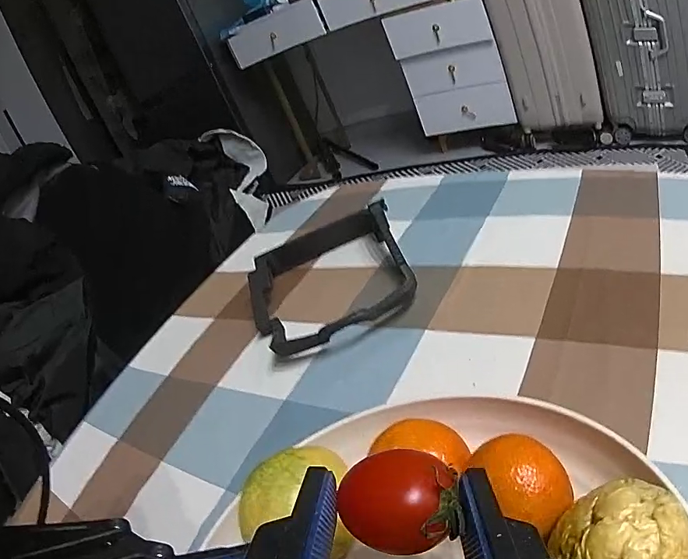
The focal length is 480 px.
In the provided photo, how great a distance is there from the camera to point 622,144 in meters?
1.33

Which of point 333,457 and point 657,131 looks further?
point 657,131

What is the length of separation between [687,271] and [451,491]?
0.21 meters

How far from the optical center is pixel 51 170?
739 millimetres

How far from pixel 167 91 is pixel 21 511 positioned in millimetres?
1984

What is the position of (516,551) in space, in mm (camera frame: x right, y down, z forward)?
(33, 53, 78)

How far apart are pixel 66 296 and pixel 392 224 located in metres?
0.46

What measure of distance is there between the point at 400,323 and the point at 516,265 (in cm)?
8.3

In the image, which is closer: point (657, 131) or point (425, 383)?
point (425, 383)

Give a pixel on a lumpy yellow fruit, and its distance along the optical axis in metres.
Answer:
[622, 543], 0.094 metres

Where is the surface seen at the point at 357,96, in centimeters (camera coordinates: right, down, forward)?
(4.4, -86.9, 214.3)

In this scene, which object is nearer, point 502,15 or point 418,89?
point 502,15

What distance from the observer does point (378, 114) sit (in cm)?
216.0

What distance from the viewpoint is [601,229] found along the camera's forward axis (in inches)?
11.29

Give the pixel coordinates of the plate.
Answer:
[677, 492]

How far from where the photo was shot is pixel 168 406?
1.033 feet

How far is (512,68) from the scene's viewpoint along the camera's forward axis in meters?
1.38

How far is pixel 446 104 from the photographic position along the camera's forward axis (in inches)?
61.85

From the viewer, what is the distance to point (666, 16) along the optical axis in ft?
3.32
